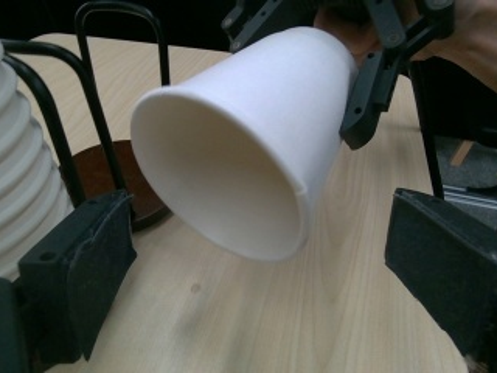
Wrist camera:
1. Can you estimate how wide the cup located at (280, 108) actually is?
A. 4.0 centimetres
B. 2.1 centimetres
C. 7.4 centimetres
C. 7.4 centimetres
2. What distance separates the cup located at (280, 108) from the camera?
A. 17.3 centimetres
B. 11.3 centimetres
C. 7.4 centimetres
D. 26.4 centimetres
B. 11.3 centimetres
